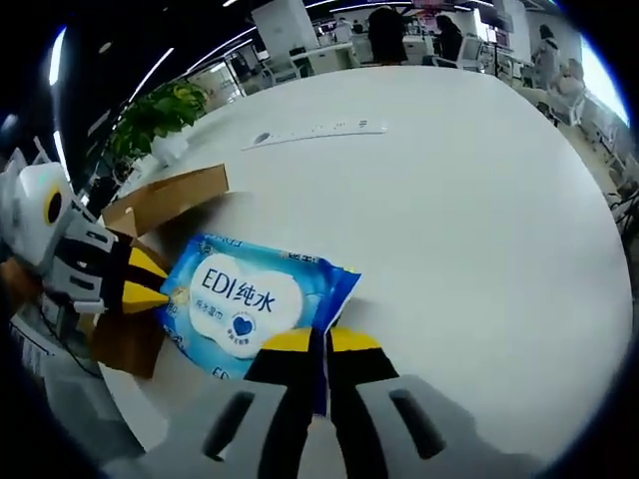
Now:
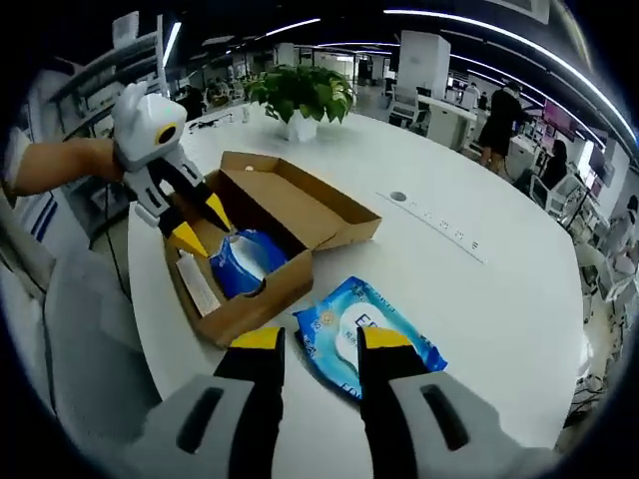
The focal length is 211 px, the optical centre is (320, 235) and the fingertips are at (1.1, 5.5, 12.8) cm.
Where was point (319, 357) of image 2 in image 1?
[187, 346]
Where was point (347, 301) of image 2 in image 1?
[195, 266]
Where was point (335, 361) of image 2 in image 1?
[202, 343]
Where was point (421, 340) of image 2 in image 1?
[295, 261]
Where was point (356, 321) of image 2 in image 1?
[204, 283]
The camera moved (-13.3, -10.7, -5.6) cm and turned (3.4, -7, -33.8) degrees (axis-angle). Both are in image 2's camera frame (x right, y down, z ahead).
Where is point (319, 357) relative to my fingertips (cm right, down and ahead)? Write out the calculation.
In image 1: (187, 346)
Lens distortion: too large to triangulate
Estimated depth ≈ 20.4 cm
Right of the camera ≈ -0.1 cm
Down from the camera ≈ 13.5 cm
Offset = (right, down, depth) − fingertips = (-0.1, 13.5, 20.4) − (1.1, 5.5, 12.8) = (-1.2, 8.0, 7.6) cm
Would the fingertips close on that exact spot? no
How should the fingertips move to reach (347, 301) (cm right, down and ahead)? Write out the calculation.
In image 1: (195, 266)
Lens distortion: too large to triangulate
Estimated depth ≈ 24.7 cm
Right of the camera ≈ 3.4 cm
Down from the camera ≈ 8.1 cm
Offset = (right, down, depth) − fingertips = (3.4, 8.1, 24.7) − (1.1, 5.5, 12.8) = (2.3, 2.6, 11.9) cm
Would the fingertips close on that exact spot? no
